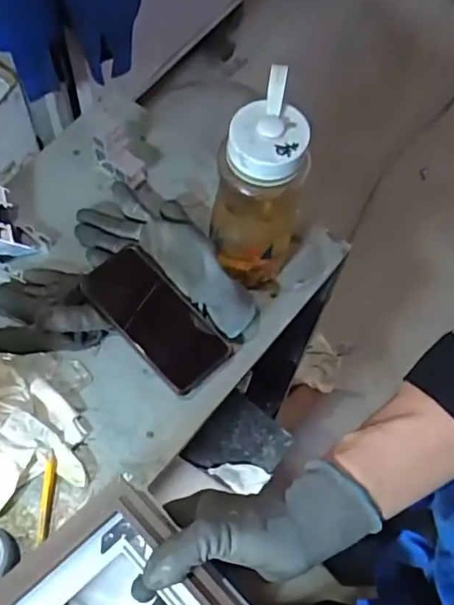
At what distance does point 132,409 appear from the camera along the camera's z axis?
22.83 inches

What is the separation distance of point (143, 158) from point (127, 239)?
4.49 inches

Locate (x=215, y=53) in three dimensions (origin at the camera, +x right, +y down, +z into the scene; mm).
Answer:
(-48, -792, 2077)

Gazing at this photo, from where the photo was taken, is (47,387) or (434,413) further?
(47,387)

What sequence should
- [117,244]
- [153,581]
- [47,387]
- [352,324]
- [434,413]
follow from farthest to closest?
1. [352,324]
2. [117,244]
3. [47,387]
4. [434,413]
5. [153,581]

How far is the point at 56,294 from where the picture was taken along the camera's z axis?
0.615 metres

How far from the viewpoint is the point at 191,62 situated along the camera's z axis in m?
2.004

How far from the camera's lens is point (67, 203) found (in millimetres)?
713

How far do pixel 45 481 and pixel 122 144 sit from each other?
411 mm

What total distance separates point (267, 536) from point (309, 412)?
1107 mm

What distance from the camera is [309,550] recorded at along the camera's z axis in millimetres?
415

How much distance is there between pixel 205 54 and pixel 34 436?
1.750m

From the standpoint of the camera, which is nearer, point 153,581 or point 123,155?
point 153,581

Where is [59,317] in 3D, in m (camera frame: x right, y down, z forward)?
(-0.170, 0.016, 0.587)

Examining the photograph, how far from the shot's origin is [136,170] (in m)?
0.706

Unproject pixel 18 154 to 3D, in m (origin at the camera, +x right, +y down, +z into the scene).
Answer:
(-0.631, -0.436, 1.816)

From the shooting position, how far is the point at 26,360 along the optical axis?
0.603 m

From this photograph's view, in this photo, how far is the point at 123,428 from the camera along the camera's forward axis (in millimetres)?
573

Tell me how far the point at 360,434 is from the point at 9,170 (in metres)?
1.650

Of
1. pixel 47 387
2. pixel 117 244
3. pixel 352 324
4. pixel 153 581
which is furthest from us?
pixel 352 324

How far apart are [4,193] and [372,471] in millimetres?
495

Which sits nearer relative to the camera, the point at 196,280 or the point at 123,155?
the point at 196,280

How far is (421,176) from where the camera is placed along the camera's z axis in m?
1.893
